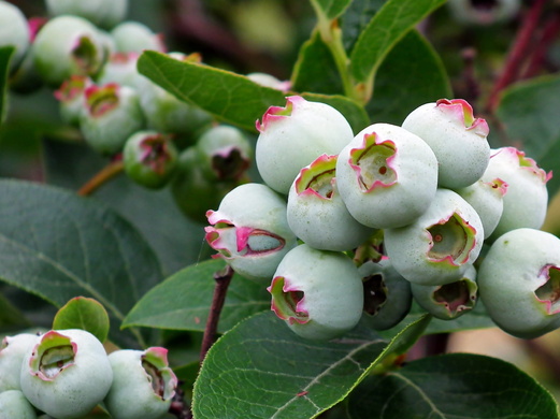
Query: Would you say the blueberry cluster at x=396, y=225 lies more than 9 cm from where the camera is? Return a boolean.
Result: True
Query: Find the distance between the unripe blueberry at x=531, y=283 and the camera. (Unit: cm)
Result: 13.9 cm
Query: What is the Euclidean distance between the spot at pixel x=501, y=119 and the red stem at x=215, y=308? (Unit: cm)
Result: 7.8 cm
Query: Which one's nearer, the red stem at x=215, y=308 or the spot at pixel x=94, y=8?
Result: The red stem at x=215, y=308
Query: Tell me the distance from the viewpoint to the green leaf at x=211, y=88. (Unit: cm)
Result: 15.8 cm
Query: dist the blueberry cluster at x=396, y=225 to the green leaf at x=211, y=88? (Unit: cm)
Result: 3.8 cm
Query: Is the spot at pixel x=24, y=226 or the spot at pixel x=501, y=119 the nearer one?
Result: The spot at pixel x=24, y=226
